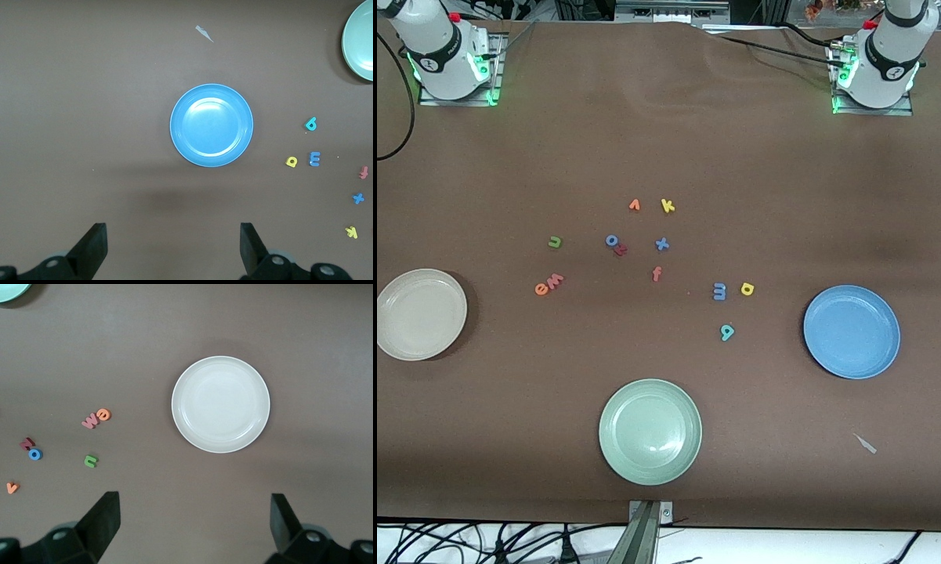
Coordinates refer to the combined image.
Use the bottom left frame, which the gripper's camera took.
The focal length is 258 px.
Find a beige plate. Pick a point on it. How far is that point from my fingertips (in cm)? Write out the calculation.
Where the fingertips would meet: at (197, 499), depth ≈ 16.4 cm
Beige plate: at (221, 404), depth ≈ 53.9 cm
Ahead = object depth − fingertip depth = 53.9 − 16.4 = 37.5 cm
Right of the fingertips ≈ 2.5 cm
Down from the fingertips ≈ -6.3 cm
Distance = √(ahead² + right² + down²) = √(37.5² + 2.5² + (-6.3)²) = 38.1 cm
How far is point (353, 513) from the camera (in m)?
0.566
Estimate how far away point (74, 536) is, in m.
0.108
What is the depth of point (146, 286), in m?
0.513
